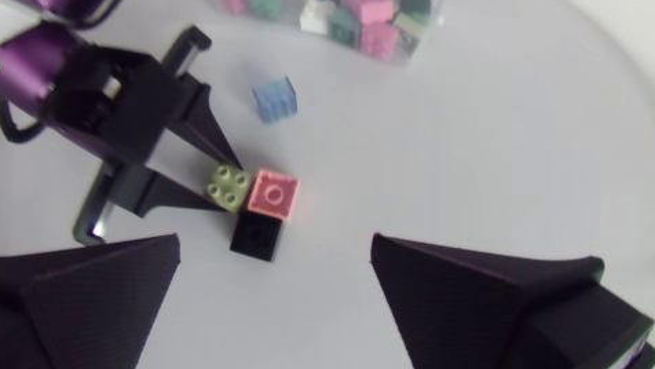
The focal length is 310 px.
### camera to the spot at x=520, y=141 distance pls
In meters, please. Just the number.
0.272

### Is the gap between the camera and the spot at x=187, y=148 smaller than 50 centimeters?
Yes

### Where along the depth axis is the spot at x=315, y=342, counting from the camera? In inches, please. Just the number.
8.6

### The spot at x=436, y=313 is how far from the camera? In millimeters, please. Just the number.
70

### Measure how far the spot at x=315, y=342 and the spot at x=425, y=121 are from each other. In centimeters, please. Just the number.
20.8

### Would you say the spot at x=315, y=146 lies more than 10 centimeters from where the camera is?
Yes

